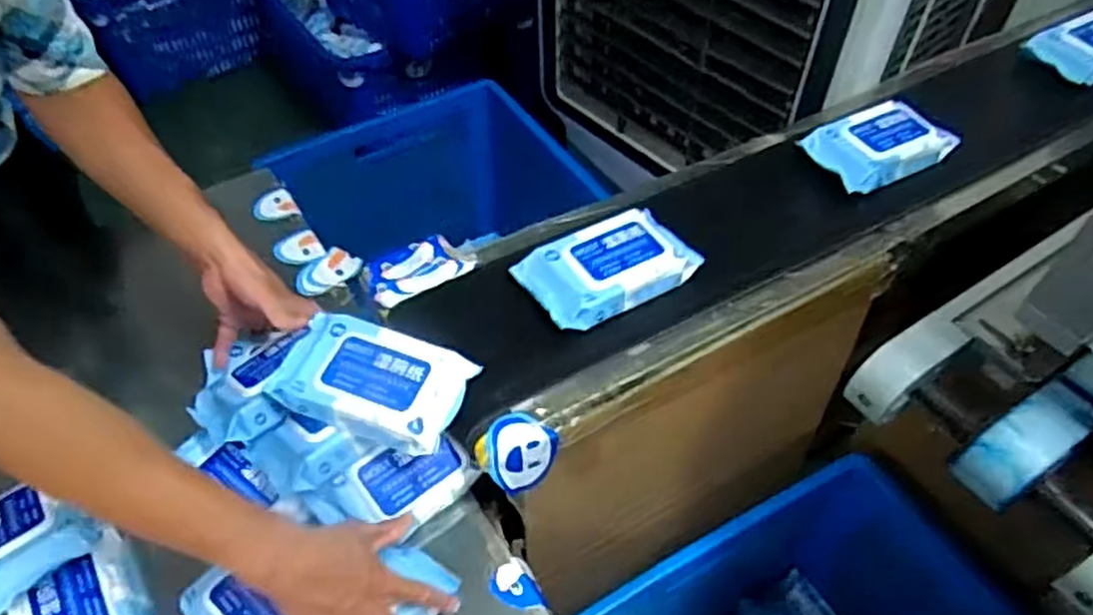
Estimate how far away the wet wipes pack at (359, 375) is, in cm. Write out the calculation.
Opposite edges: (290, 349), (456, 413)
True size ≈ 17.4 cm
Size in the image = √((456 - 290)² + (413 - 349)²) = 178 px
Focal length ≈ 740 px
Distance from the camera = focal length · true size / size in the image = 740 · 17.4 / 178 = 72.3 cm
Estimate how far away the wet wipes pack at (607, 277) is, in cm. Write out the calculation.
Opposite edges: (509, 270), (704, 259)
True size ≈ 21.6 cm
Size in the image = √((704 - 509)² + (270 - 259)²) = 195 px
Distance from the camera = focal length · true size / size in the image = 740 · 21.6 / 195 = 82.0 cm
